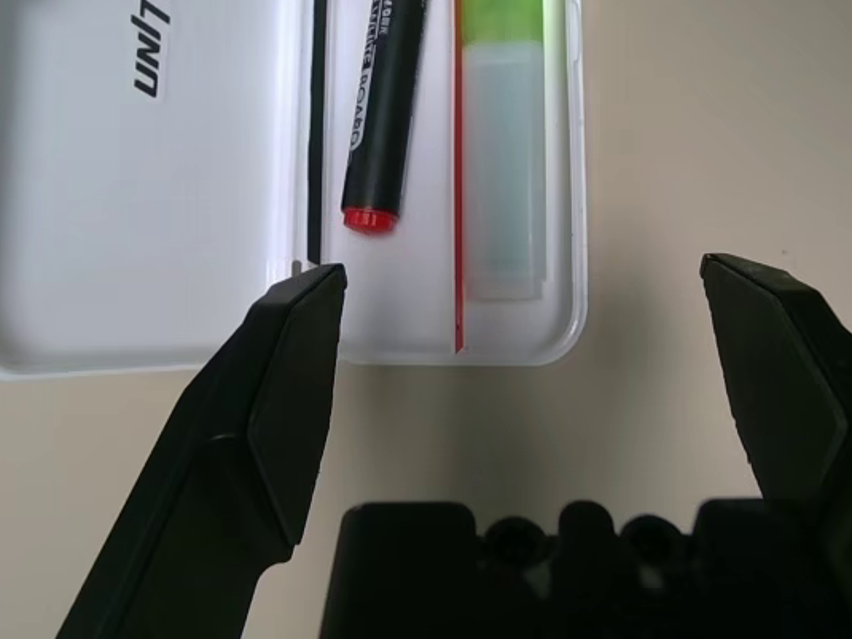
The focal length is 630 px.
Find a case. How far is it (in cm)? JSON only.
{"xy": [166, 24], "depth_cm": 16.4}
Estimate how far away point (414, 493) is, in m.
0.185
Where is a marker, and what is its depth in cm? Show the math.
Position in the image: (371, 199)
Edge pixels: (365, 48), (419, 57)
Apparent size = √((419 − 365)² + (57 − 48)²) = 55 px
Real size ≈ 1.6 cm
Depth = focal length × real size ÷ apparent size = 630 × 1.6 ÷ 55 = 18.3 cm
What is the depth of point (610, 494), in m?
0.177
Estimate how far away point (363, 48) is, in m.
0.203
